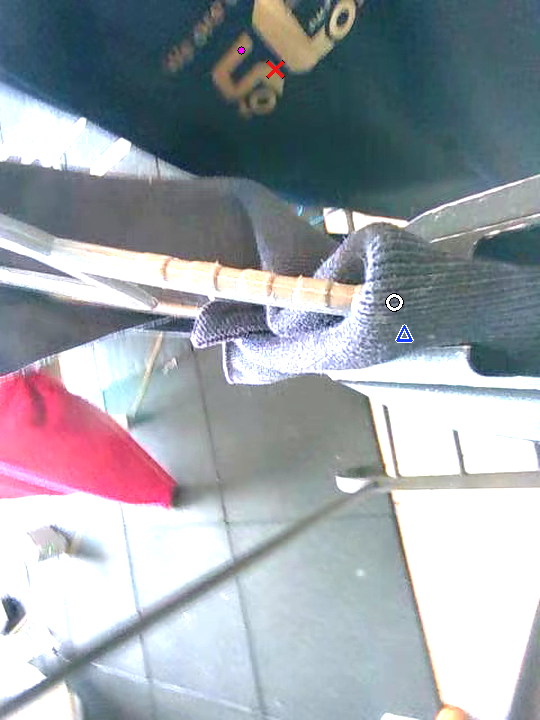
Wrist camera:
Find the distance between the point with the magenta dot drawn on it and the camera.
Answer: Around 26.0 centimeters
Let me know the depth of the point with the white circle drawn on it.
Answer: Around 6.2 centimeters
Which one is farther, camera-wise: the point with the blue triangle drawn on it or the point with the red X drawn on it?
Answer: The point with the red X drawn on it
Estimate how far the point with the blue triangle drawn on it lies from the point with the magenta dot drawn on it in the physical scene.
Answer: Around 26.2 centimeters
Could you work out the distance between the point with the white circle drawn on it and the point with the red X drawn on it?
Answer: Around 27.2 centimeters
